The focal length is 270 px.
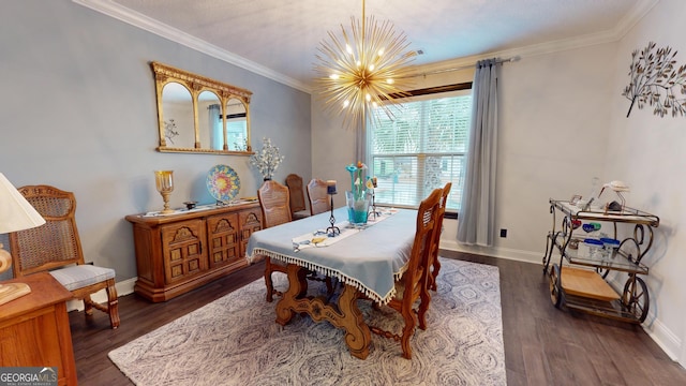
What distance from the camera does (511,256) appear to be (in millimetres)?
3514

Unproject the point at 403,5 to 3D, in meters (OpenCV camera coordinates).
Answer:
(0.53, -1.65, 2.38)

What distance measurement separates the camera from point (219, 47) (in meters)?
3.18

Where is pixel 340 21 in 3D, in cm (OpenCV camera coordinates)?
(-3, -167, 263)

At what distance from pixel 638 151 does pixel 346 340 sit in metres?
2.95

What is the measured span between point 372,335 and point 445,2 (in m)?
2.78

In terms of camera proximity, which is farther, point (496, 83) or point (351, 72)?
point (496, 83)

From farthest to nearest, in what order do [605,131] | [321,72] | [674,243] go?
[321,72] → [605,131] → [674,243]

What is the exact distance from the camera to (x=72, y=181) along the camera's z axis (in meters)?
2.21

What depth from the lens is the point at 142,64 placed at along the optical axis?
8.45ft

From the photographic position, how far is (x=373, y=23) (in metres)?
2.66

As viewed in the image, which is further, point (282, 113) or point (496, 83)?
point (282, 113)

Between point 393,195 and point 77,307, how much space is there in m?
3.79

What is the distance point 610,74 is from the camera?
2902 millimetres

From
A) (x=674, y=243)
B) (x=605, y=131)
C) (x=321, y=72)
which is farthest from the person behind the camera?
(x=321, y=72)

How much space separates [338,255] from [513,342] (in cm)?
145

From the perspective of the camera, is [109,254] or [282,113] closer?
[109,254]

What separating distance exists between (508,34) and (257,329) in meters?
3.77

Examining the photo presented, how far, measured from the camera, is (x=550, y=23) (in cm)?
267

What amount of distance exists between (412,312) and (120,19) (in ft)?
11.1

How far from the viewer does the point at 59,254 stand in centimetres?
204

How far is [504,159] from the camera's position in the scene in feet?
11.3

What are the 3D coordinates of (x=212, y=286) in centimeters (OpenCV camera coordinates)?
(-133, 96, 276)
